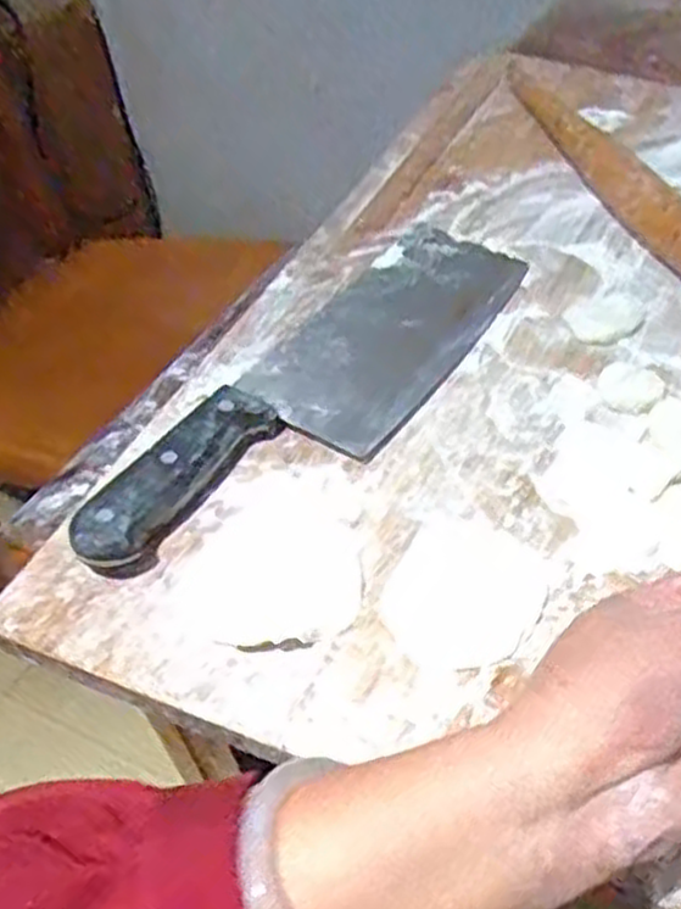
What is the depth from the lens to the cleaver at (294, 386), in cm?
48.0
